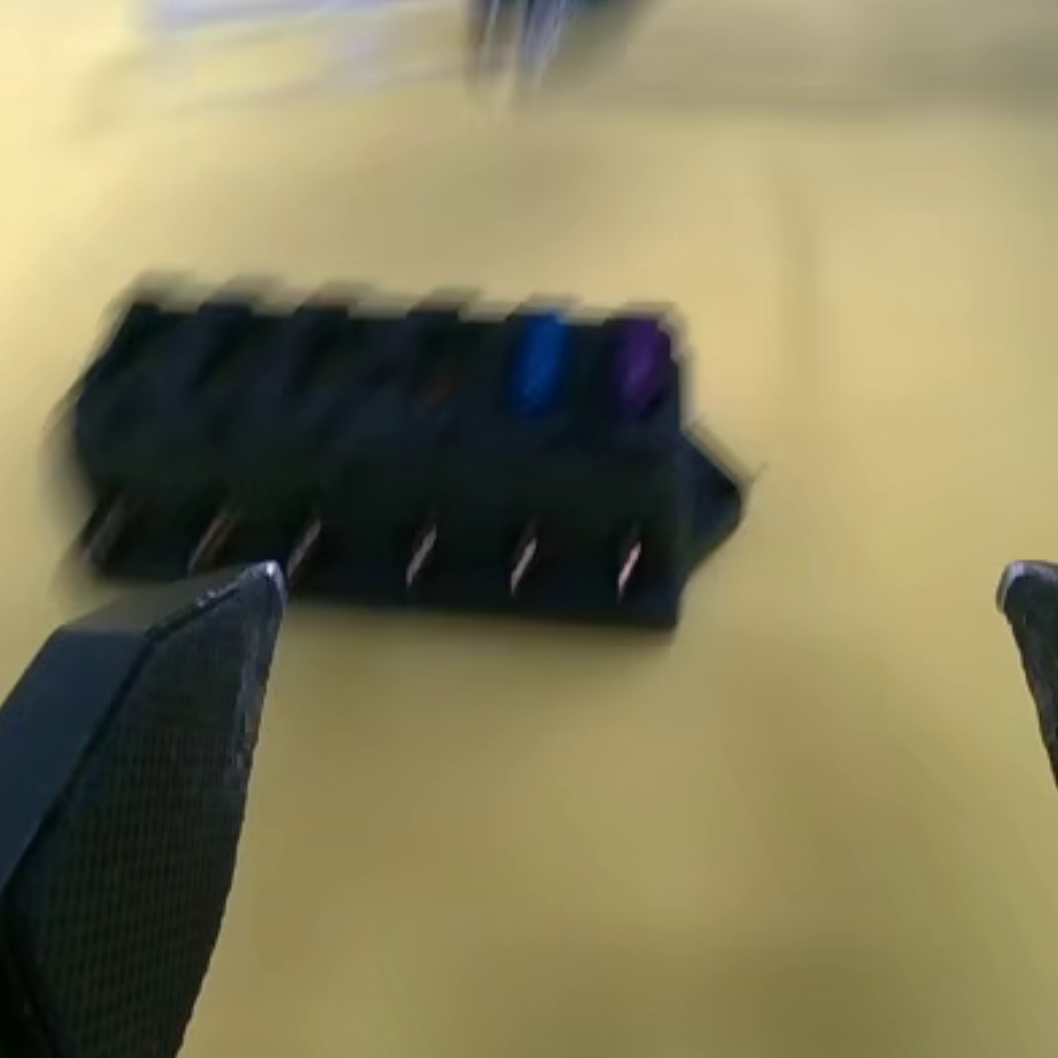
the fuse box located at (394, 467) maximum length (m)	0.102
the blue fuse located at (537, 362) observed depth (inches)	6.0
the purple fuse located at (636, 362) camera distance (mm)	151
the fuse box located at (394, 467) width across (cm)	4.6
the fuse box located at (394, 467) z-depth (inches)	5.8
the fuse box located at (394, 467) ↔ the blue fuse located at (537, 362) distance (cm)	2.6
